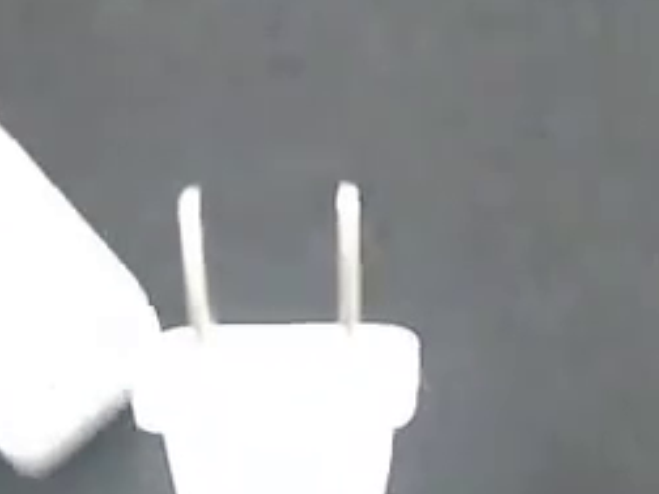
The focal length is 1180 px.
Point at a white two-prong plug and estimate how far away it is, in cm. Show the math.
Location: (275, 416)
Endpoints: (134, 403), (388, 465)
Apparent span = sqrt((388 - 134)^2 + (465 - 403)^2) = 261 px
Actual span ≈ 2.5 cm
Depth = focal length * actual span / apparent span = 1180 * 2.5 / 261 = 11.3 cm
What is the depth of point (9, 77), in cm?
19.8
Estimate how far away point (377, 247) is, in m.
0.205
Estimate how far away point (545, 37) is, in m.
0.216
